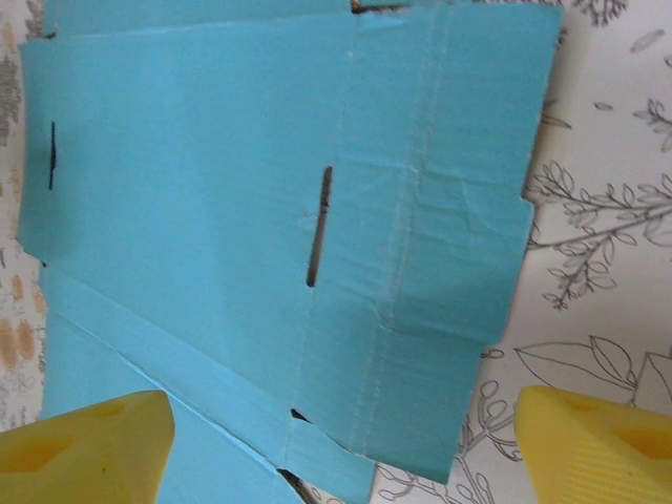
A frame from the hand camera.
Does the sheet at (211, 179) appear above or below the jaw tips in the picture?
Above.
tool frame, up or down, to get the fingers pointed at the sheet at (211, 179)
Up.
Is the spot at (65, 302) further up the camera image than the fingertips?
Yes.
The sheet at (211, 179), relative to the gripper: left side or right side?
Left.
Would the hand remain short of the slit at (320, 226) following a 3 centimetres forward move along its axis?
Yes.
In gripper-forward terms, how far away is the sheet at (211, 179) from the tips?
About 9.4 centimetres.
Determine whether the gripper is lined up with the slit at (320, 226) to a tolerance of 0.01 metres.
No.
